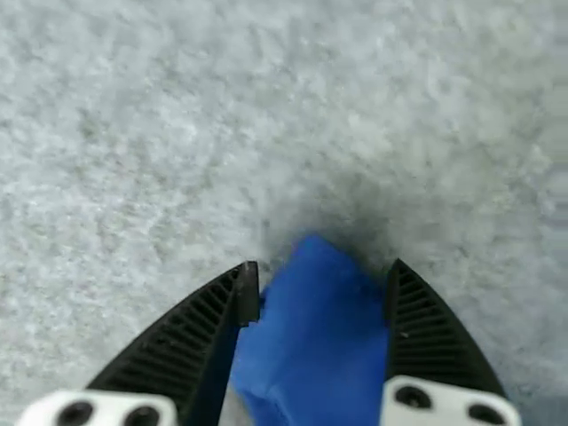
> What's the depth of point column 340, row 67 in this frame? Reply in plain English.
From the viewpoint of this photo, point column 340, row 67 is 105 millimeters away.
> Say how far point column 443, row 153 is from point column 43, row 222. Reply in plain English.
The 3D distance between point column 443, row 153 and point column 43, row 222 comes to 122 millimeters.
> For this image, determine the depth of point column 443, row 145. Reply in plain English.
Seen from the camera, point column 443, row 145 lies at a depth of 115 millimeters.
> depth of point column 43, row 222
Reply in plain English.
Point column 43, row 222 sits 126 millimeters from the camera.
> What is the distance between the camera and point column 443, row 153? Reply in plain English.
From the viewpoint of this photo, point column 443, row 153 is 116 millimeters away.
